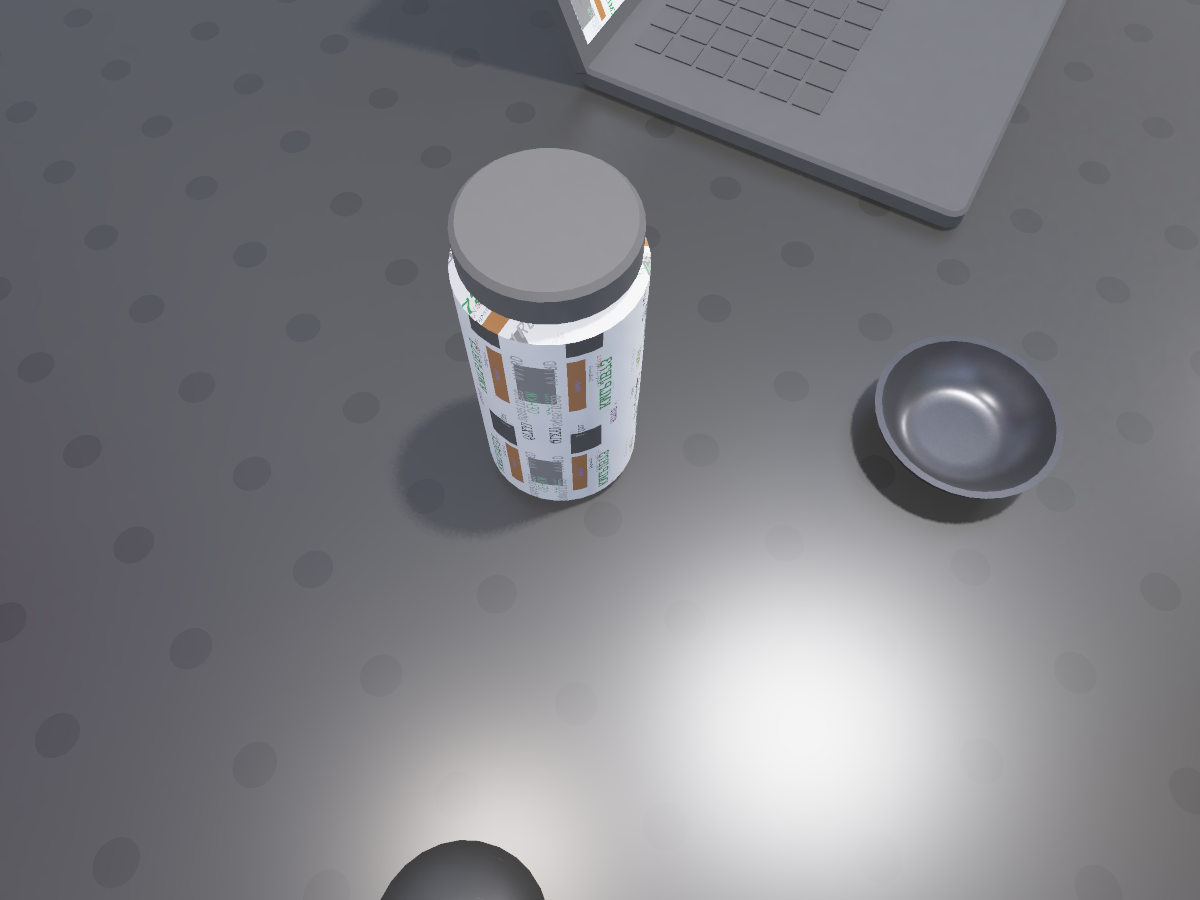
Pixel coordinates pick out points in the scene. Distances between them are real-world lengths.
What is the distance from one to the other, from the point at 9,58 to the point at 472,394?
0.354m

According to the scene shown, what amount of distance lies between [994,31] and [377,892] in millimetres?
529

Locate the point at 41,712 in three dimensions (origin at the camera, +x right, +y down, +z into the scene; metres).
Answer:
(-0.214, 0.101, 0.331)

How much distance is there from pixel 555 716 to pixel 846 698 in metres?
0.113

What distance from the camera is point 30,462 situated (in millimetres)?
378

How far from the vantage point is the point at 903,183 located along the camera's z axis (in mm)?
437

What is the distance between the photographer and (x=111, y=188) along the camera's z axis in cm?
44.8

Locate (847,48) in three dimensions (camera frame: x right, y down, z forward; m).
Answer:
(0.138, -0.224, 0.481)

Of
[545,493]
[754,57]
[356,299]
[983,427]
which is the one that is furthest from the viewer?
[754,57]

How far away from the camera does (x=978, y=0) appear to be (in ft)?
1.641

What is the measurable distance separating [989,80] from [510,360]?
35.8 centimetres

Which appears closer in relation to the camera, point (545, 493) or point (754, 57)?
point (545, 493)

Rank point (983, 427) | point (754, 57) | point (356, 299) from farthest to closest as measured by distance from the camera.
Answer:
point (754, 57) > point (356, 299) > point (983, 427)

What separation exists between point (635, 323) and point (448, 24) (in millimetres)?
327

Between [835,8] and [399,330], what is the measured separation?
31.5 centimetres

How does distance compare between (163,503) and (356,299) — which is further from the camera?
(356,299)

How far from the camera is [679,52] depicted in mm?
478

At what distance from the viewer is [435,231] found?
0.437 m

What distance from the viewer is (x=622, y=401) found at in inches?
12.28

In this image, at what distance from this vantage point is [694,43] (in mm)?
482

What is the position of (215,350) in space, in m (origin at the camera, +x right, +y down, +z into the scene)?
(-0.180, -0.047, 0.404)

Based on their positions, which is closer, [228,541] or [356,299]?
[228,541]

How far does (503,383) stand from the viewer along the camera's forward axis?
28.7 centimetres
